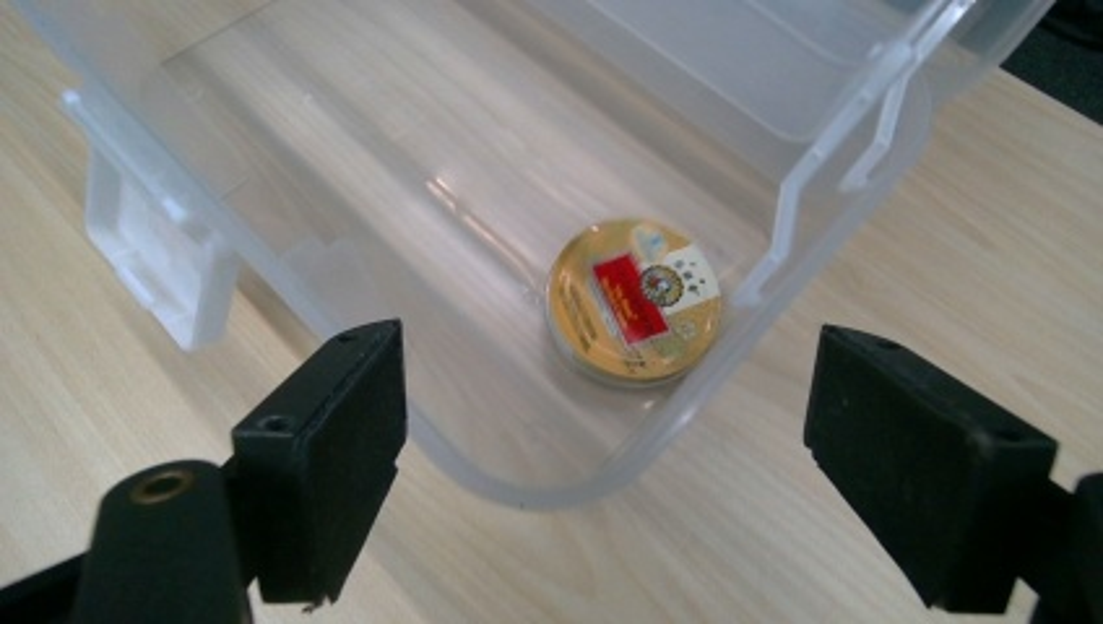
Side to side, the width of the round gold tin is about 0.07 m.
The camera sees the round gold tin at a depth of 0.23 m.
